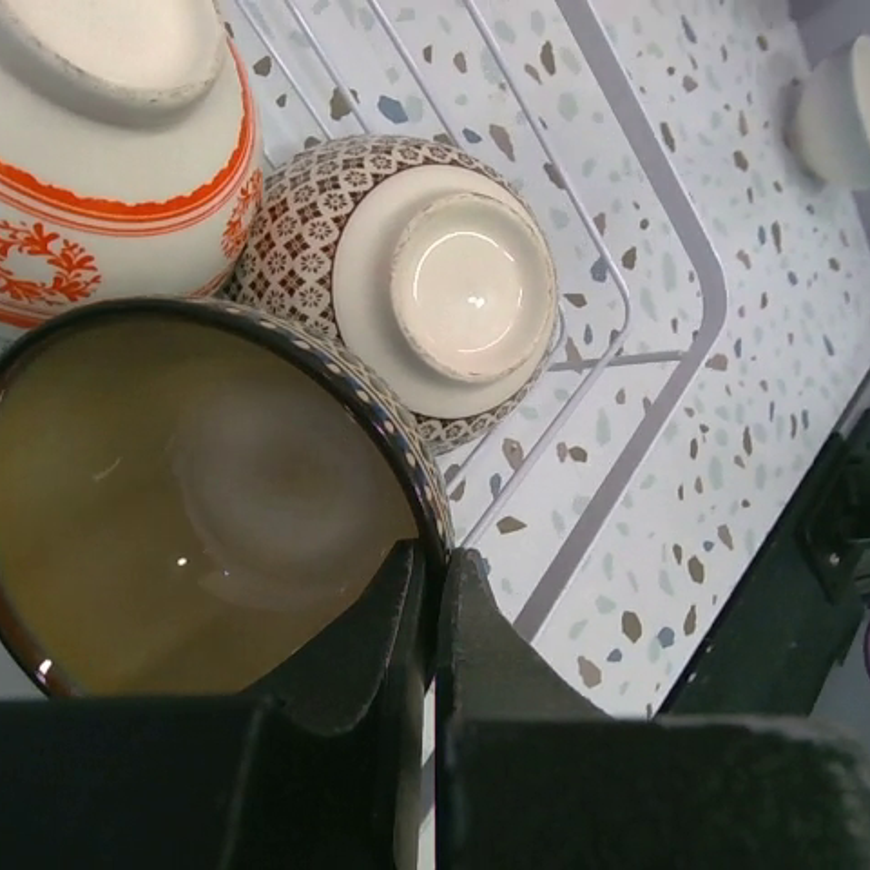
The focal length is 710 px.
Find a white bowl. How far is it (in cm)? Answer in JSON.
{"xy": [850, 113], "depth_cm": 53.7}
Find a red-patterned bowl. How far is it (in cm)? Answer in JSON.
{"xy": [51, 164], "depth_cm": 14.0}
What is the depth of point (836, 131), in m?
0.551
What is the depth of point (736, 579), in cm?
45.4
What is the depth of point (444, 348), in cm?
19.6
